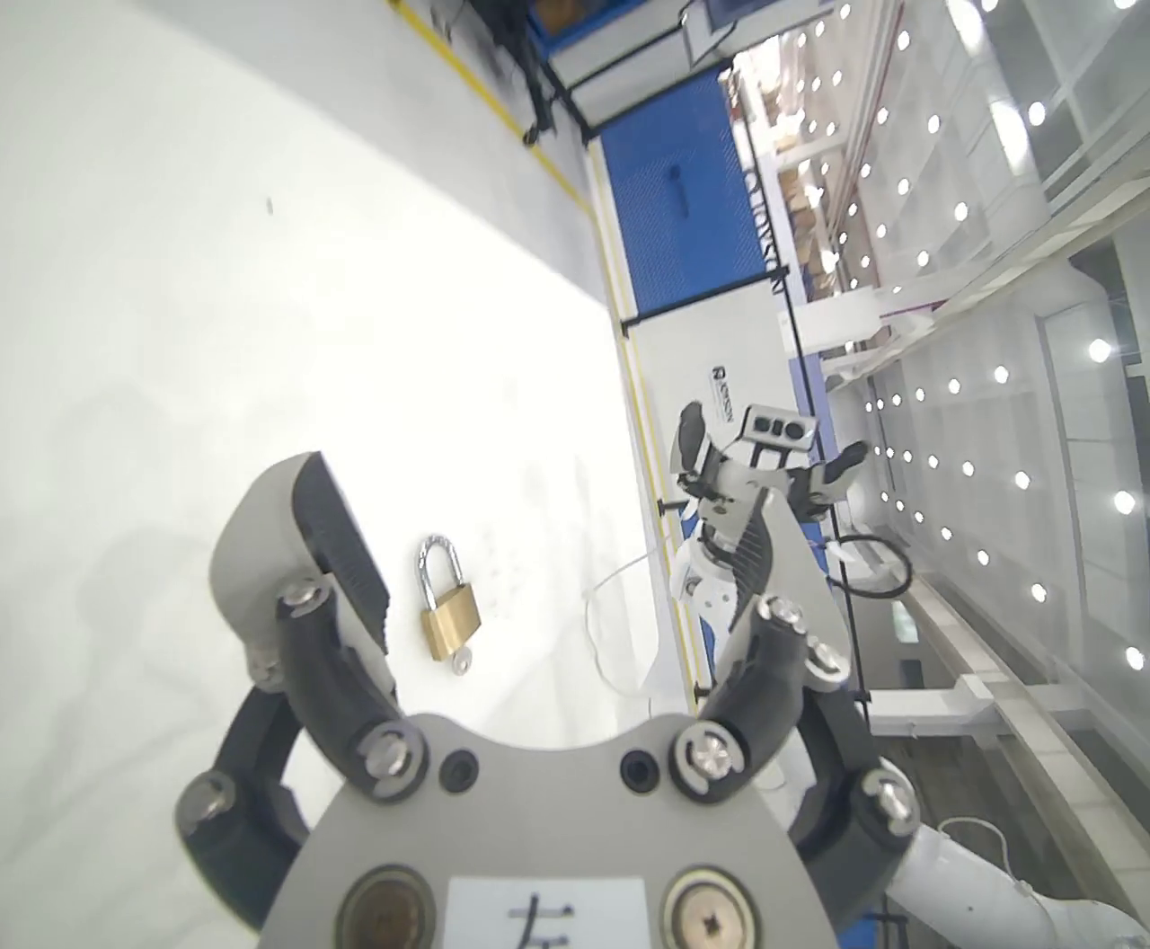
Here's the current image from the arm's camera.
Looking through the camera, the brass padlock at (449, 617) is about 11.1 in away.
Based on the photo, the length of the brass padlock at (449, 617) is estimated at 4.0 in.
